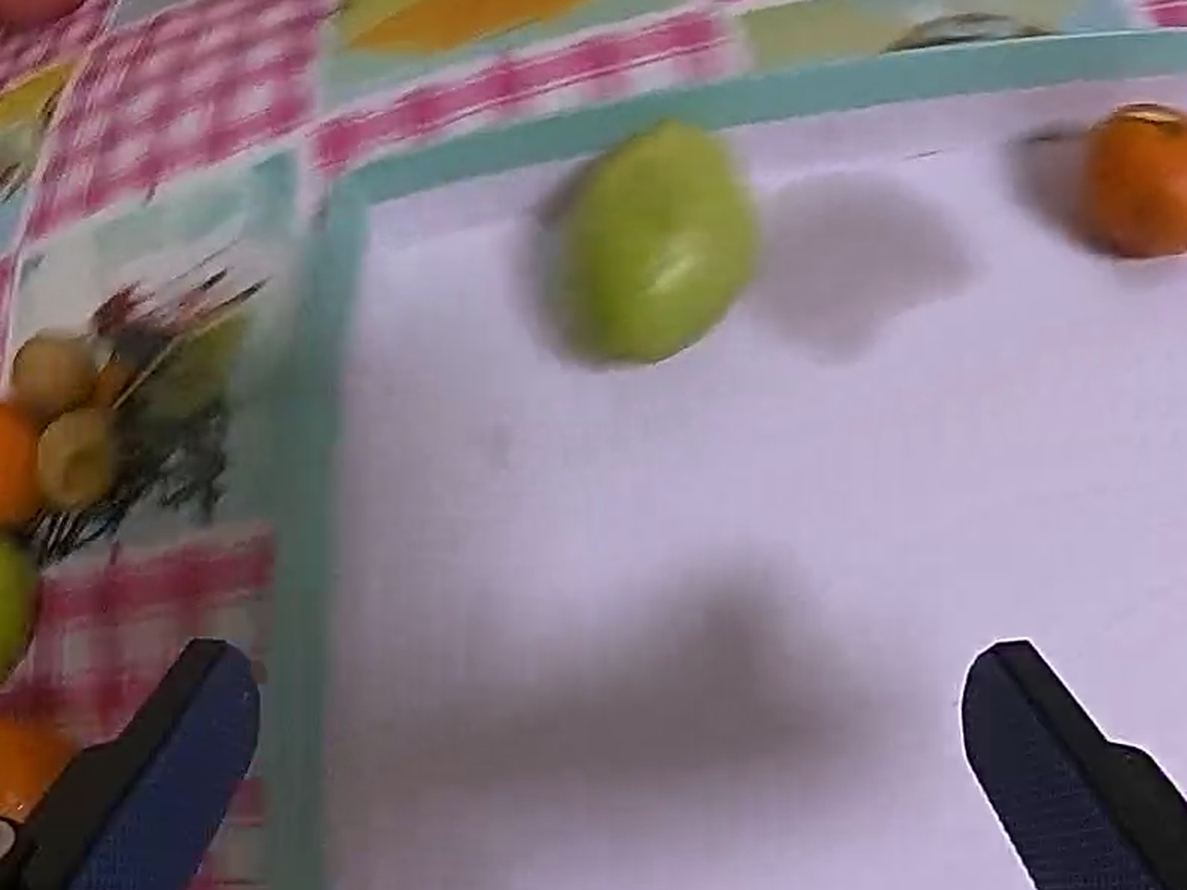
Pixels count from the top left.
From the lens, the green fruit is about 18.1 centimetres away.
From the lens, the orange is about 16.4 centimetres away.
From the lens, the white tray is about 16.6 centimetres away.
